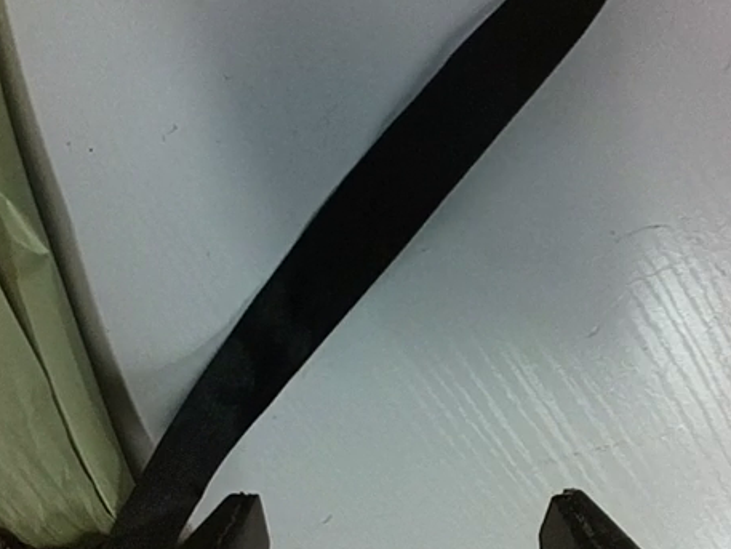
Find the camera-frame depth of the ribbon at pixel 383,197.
The ribbon at pixel 383,197 sits 0.146 m from the camera.
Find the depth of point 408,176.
Point 408,176 sits 0.141 m from the camera.
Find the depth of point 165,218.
Point 165,218 sits 0.176 m from the camera.
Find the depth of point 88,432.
Point 88,432 sits 0.186 m from the camera.
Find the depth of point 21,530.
Point 21,530 sits 0.226 m from the camera.
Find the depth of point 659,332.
Point 659,332 sits 0.131 m from the camera.
